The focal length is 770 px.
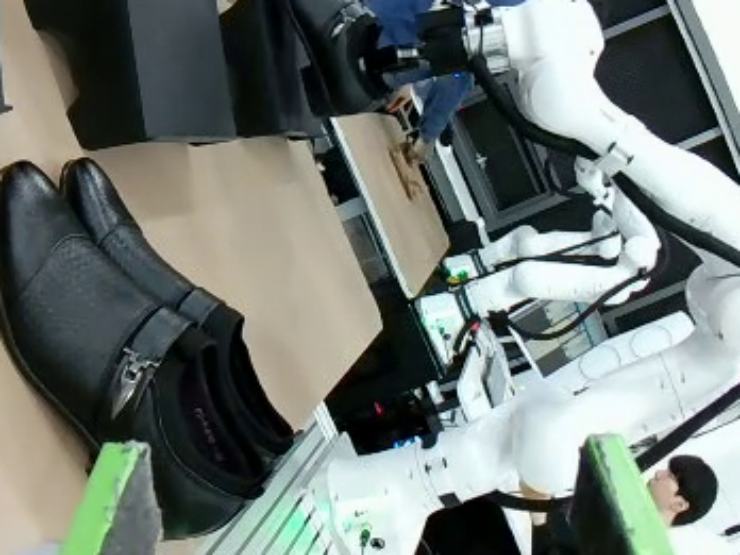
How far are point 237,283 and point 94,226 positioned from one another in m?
0.291

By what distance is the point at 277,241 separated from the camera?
97.3 centimetres

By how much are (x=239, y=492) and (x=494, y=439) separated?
0.677 meters

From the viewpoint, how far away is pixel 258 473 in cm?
49.0

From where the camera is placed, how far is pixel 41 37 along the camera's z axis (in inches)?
23.67

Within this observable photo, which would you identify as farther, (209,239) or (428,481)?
(428,481)

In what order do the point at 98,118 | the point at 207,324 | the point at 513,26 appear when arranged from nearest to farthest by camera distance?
the point at 207,324 → the point at 98,118 → the point at 513,26

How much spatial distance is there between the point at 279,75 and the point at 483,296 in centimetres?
143.7

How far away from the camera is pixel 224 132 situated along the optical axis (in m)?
0.766

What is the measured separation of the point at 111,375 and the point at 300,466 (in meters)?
0.696

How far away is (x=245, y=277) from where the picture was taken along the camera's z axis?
83.4cm

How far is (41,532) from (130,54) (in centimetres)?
37.6

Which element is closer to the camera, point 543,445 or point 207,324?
point 207,324

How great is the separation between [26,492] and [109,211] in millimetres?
218

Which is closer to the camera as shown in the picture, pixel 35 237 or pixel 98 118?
pixel 35 237

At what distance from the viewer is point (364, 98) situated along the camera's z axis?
1005 millimetres

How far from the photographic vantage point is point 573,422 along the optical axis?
1.012 m

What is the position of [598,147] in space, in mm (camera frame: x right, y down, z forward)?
(284, -159, 919)

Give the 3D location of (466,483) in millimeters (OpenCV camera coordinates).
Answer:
(139, 299, 1084)

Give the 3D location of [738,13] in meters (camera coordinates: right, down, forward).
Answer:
(2.284, -1.608, 4.195)

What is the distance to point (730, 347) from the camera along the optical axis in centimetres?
94.2

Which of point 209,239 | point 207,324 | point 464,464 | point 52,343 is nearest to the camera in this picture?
point 52,343

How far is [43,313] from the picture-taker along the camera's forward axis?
43.8 cm
